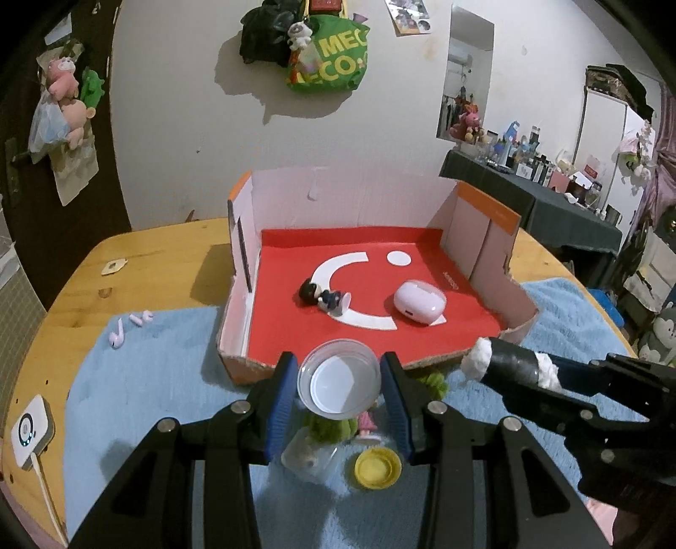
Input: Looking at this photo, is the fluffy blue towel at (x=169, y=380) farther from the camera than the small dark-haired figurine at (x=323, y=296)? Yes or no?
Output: No
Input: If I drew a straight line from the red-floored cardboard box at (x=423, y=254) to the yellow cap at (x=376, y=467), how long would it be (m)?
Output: 0.282m
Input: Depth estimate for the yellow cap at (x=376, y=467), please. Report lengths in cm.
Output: 14.3cm
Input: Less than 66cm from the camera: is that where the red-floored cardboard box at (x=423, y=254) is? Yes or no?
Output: Yes
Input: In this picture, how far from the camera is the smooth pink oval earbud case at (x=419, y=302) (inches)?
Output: 9.4in
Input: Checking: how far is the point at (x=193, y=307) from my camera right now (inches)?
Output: 9.7in
